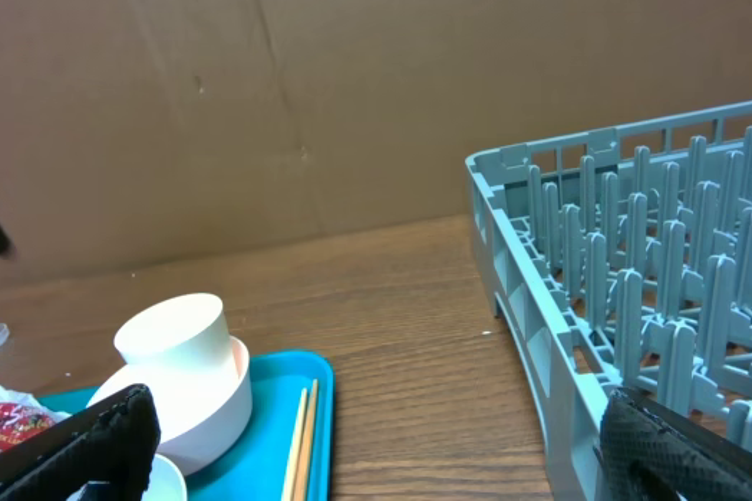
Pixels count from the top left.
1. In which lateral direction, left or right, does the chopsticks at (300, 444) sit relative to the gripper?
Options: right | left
left
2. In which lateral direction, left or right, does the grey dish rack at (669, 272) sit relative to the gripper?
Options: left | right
right
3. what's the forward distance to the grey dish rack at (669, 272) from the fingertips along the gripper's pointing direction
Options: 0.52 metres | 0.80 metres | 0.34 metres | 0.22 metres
0.22 metres
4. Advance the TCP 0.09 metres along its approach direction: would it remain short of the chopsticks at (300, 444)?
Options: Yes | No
Yes
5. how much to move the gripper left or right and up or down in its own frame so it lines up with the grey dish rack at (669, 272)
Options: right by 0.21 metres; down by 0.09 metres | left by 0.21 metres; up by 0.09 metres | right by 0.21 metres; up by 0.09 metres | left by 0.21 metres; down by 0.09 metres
right by 0.21 metres; down by 0.09 metres
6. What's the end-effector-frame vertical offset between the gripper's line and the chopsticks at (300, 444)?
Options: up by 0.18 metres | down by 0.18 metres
down by 0.18 metres
